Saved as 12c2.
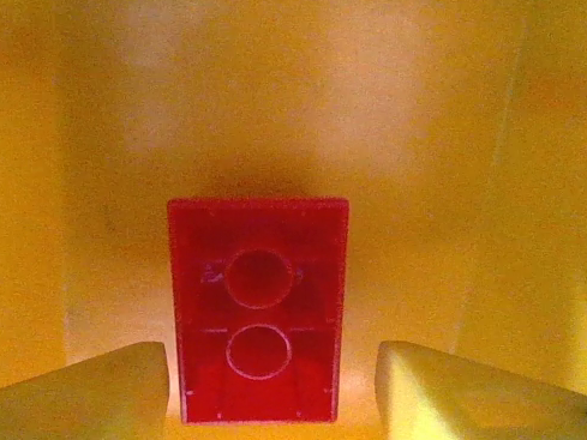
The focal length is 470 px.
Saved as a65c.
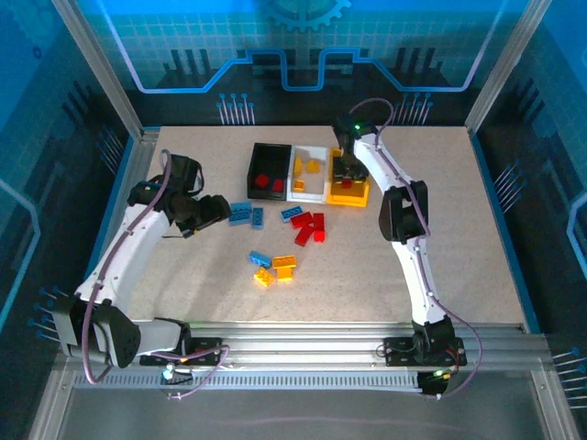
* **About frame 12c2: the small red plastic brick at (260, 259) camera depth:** 4 in.
